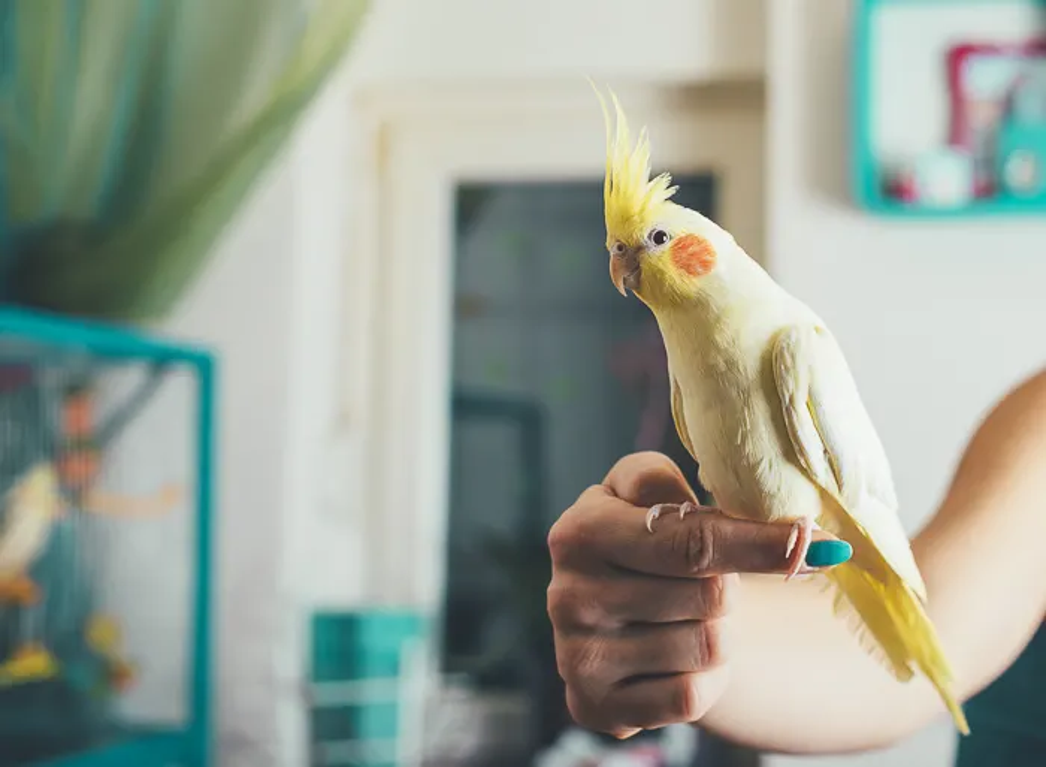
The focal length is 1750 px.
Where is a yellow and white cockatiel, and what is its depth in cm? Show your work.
Position in the image: (770, 404)
Edge pixels: (599, 99), (967, 731)
Size in the image = √((967 − 599)² + (731 − 99)²) = 731 px
True size ≈ 25.5 cm
Depth = focal length × true size / size in the image = 1750 × 25.5 / 731 = 61.0 cm
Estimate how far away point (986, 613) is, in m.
0.88
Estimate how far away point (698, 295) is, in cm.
60.1
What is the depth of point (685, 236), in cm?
59.6
